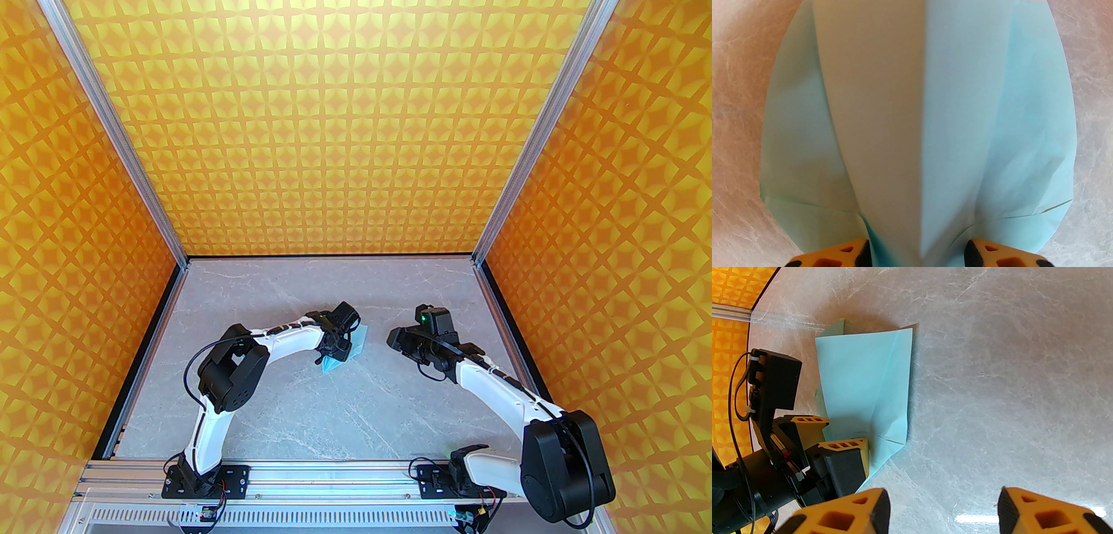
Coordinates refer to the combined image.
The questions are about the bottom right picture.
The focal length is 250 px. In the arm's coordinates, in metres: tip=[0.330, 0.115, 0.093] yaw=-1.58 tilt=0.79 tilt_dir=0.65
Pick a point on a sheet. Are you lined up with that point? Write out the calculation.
Sheet: pixel (864, 379)
Going straight down, the gripper lands at: (1009, 449)
Error right in the picture ≈ -0.147 m
Error up in the picture ≈ 0.056 m
Picture right, in the arm's axes = (cos(yaw), sin(yaw)) = (cos(-1.58), sin(-1.58)) = (-0.009, -1.000)
Picture up, in the arm's axes = (-sin(yaw), cos(yaw)) = (1.000, -0.009)
Move = error right × picture right + error up × picture up = -0.147 × (-0.009, -1.000) + 0.056 × (1.000, -0.009) = (0.057, 0.146) m
Target = tip + move = (0.330, 0.115) + (0.057, 0.146) = (0.387, 0.261) m
Length of the move = √(0.057² + 0.146²) = 0.157 m
Lined up (within 0.02 m)? 0.157 ≥ 0.02, so no
